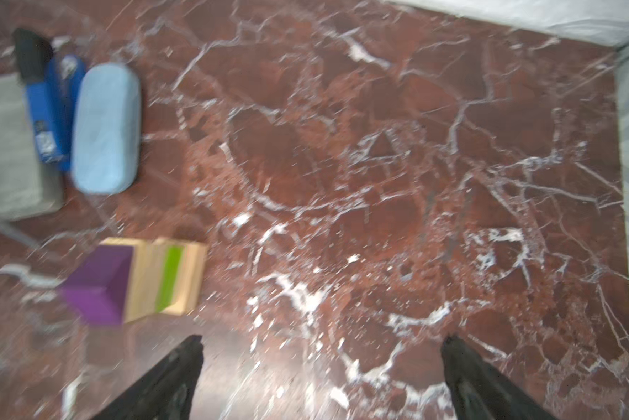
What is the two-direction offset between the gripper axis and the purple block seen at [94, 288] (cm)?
15.2 cm to the left, 3.2 cm down
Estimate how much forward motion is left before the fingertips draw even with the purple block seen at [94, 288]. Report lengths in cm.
6.4 cm
